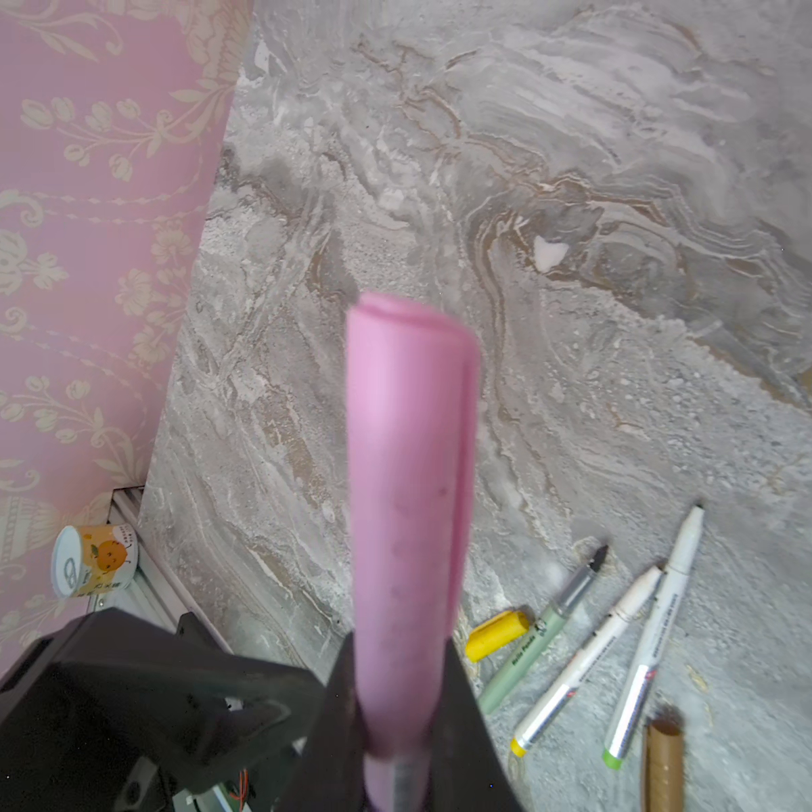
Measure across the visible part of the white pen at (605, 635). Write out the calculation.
Physical span ≈ 12.7 cm
Opposite edges: (512, 751), (659, 569)
Span in the image = √((659 - 512)² + (751 - 569)²) = 234 px
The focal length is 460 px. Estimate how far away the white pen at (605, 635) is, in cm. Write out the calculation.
Depth = focal length × physical span / span in the image = 460 × 12.7 / 234 = 25.0 cm
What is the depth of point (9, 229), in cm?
43.0
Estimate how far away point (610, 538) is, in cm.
23.8
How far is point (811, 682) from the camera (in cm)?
18.9
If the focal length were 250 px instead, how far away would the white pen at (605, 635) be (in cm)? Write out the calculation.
Depth = focal length × physical span / span in the image = 250 × 12.7 / 234 = 13.6 cm
